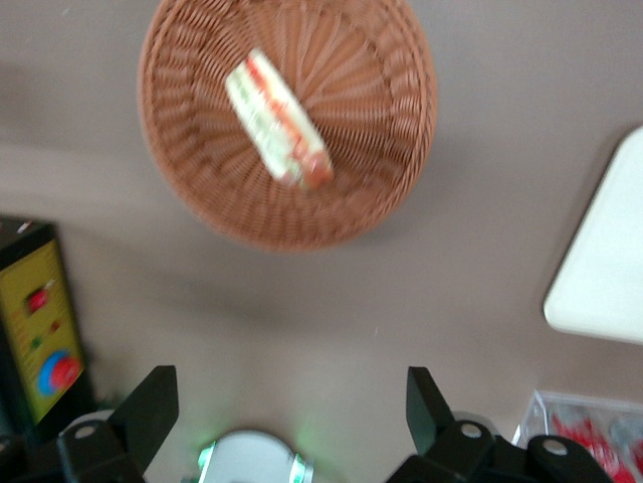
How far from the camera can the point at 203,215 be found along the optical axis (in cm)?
43.6

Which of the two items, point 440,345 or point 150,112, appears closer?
point 150,112

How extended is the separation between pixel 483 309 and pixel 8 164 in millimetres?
644

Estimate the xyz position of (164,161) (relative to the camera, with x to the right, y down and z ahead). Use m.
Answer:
(-0.170, -0.090, 0.412)

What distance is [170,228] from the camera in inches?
20.16

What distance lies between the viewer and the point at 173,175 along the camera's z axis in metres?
0.418

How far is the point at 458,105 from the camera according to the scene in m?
0.419

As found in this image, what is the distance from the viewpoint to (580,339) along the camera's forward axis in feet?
1.764

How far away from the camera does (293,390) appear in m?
0.621

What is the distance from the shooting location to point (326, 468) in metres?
0.697

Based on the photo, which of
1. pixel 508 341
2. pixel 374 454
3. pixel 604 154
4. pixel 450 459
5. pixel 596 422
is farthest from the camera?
pixel 374 454

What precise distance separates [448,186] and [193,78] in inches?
12.23

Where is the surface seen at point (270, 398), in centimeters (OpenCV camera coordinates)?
(-8.7, 24.7, 63.2)

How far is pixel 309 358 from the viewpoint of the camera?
1.932ft

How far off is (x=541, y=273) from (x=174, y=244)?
1.579 feet

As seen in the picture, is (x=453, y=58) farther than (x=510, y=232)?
No

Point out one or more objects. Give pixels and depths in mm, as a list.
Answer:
- sandwich [276, 120]: 344 mm
- tray [603, 272]: 488 mm

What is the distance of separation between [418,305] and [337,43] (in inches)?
13.33
